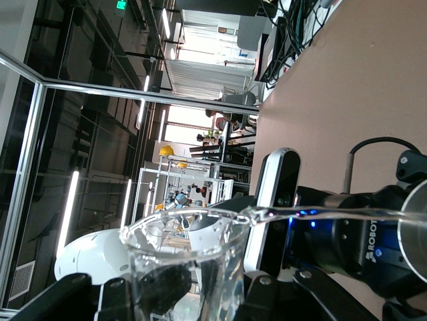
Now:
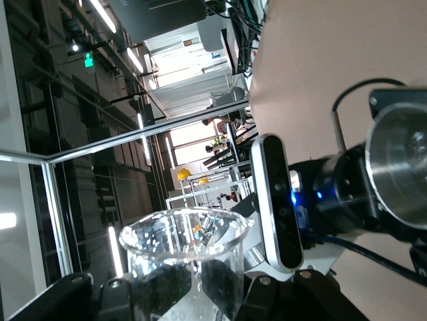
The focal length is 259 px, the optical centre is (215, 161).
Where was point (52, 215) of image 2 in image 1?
[26, 136]
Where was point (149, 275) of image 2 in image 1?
moved
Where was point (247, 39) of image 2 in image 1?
[284, 54]
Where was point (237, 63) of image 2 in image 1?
[264, 71]
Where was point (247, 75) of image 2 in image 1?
[269, 86]
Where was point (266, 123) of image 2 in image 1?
[267, 138]
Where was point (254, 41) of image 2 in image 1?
[290, 59]
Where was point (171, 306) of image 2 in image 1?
moved
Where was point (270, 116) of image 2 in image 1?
[274, 134]
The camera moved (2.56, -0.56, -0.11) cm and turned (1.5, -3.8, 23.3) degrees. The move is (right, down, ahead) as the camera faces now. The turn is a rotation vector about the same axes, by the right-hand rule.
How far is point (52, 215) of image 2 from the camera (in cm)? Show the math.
Same point in image 1: (26, 136)
Lens distortion: small
With the camera's turn undone = (26, 136) rotated by (-1.5, 3.8, -23.3) degrees = (57, 214)
Shift in x = 57 - 52 = 5 px, too small to triangulate
Depth ≈ 132.5 cm
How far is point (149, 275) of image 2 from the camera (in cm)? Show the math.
Same point in image 1: it moved, so can't triangulate
Depth ≈ 9.7 cm
